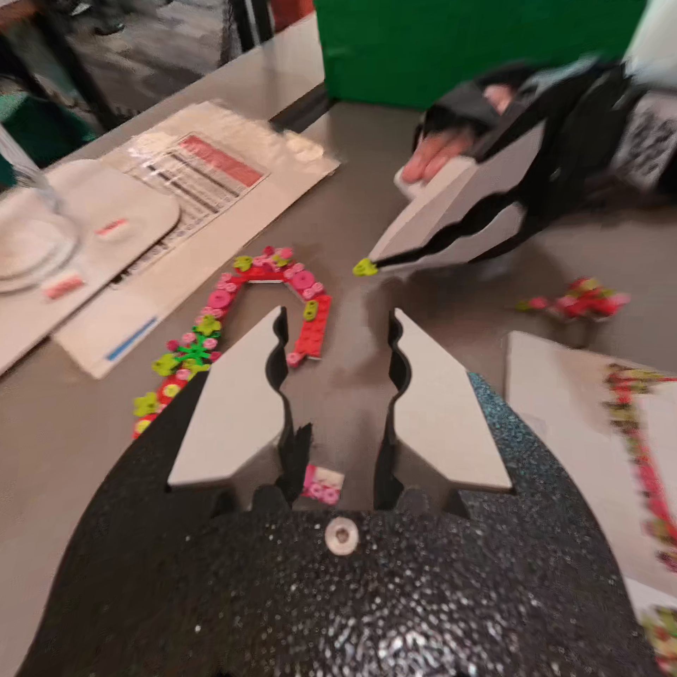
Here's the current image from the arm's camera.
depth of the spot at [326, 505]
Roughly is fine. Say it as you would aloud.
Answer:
sixteen centimetres
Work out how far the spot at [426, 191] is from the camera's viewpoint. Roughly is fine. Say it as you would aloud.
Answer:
fourteen centimetres
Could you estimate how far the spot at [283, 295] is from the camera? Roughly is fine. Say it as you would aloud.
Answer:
twenty-two centimetres
